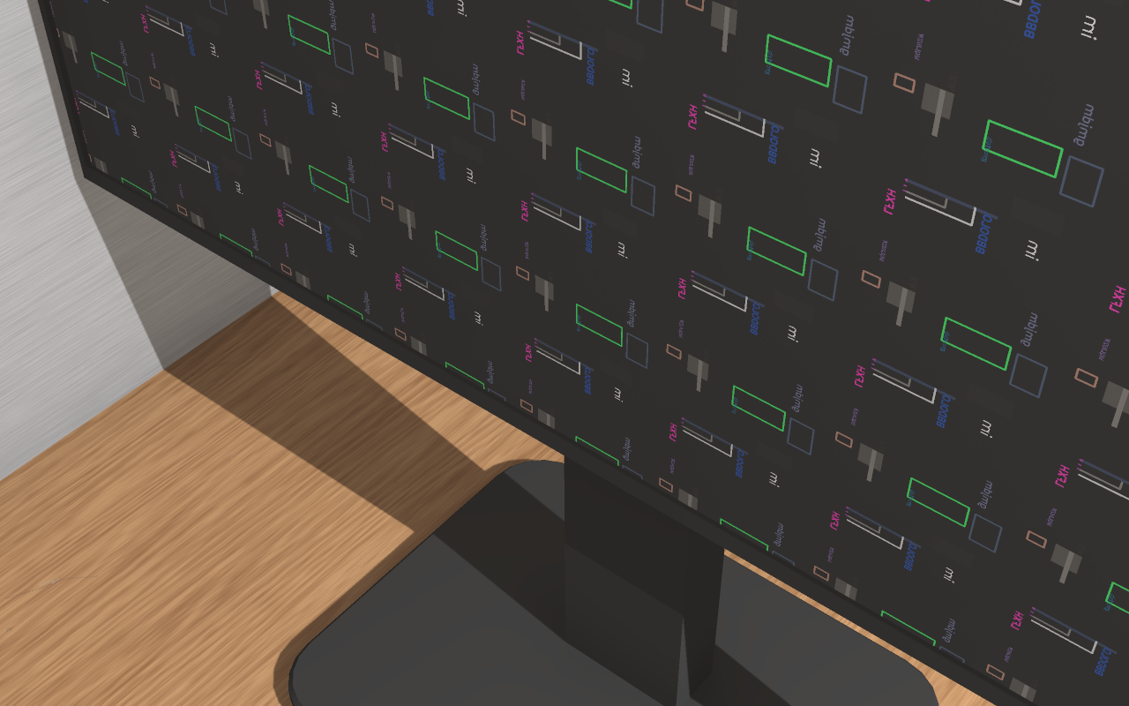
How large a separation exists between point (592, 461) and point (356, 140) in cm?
13.3

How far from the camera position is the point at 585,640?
0.62 metres

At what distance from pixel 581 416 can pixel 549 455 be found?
20.4cm

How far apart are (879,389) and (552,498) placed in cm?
28.7

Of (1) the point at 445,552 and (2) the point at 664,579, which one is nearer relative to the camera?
(2) the point at 664,579

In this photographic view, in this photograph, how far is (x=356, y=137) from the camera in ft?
1.68

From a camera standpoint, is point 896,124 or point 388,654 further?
point 388,654

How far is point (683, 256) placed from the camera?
1.451 ft

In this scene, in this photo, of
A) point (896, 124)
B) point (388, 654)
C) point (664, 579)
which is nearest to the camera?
point (896, 124)

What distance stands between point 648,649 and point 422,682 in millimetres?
93

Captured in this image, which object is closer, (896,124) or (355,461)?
(896,124)

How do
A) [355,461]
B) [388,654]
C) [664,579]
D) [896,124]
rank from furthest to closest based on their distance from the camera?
[355,461], [388,654], [664,579], [896,124]

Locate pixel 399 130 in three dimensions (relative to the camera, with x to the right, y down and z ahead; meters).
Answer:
(-0.053, -0.071, 0.496)

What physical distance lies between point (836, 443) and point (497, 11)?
155 millimetres

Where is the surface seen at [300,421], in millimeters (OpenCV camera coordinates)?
(-125, 32, 737)

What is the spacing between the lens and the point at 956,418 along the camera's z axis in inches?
16.07

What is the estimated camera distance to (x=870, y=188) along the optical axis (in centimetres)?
38.4

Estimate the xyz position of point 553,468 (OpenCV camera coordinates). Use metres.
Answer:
(-0.005, 0.052, 0.701)

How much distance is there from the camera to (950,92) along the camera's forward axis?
0.35m

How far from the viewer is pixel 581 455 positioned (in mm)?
532

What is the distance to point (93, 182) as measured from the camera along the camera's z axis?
0.66 metres

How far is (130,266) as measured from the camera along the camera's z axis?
71.6 centimetres

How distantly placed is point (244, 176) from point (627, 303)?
17.9 cm
